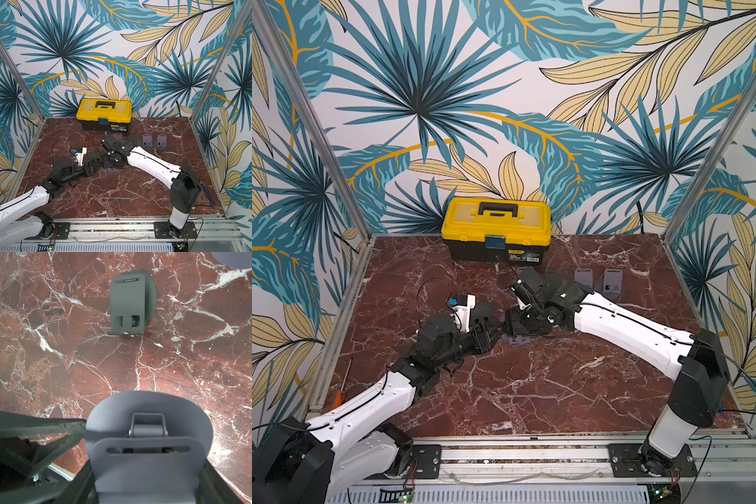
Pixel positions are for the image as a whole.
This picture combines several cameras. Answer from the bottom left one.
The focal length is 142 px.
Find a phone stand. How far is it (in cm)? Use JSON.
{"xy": [146, 466], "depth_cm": 7.5}
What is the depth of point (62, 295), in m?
0.275
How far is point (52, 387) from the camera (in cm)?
30.8
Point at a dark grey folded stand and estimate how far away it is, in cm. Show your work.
Position in the image: (129, 303)
Endpoints: (110, 302), (156, 304)
Size in the image = sqrt((156 - 110)^2 + (304 - 302)^2) = 46 px
Actual size: about 7.4 cm
Depth = focal length * actual size / size in the image = 142 * 7.4 / 46 = 22.8 cm
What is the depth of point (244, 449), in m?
0.209
